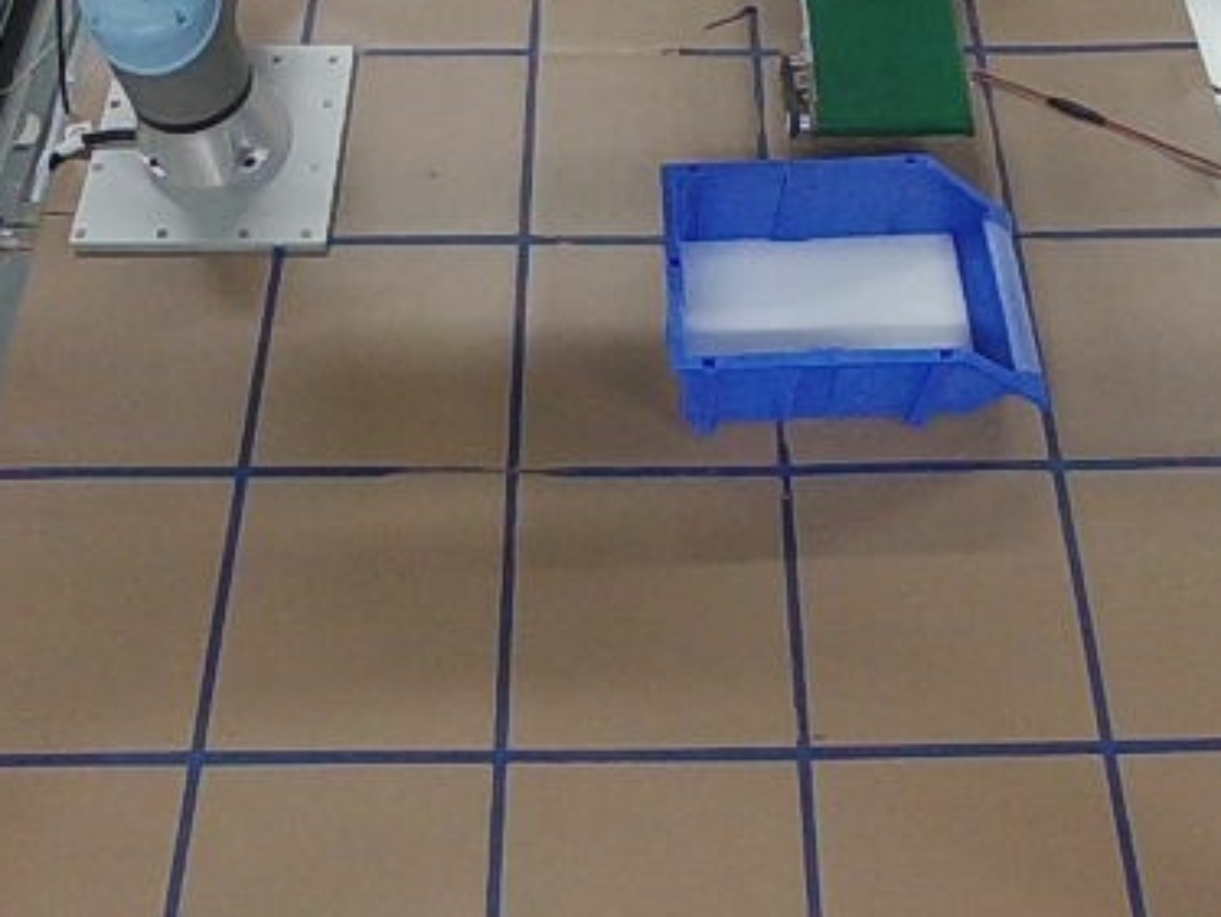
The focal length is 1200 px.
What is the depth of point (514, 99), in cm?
126.7
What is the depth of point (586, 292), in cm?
115.3
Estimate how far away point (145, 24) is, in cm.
101.9
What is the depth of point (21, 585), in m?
1.015
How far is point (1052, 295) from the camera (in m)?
1.145
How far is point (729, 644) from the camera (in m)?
0.988
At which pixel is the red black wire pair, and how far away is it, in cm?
(1069, 109), 125.6 cm
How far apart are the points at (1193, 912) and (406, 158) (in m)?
0.941
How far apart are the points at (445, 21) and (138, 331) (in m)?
0.464
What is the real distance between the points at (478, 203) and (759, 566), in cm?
45.3
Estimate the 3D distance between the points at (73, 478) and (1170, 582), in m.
0.946
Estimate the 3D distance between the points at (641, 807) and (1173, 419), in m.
0.577
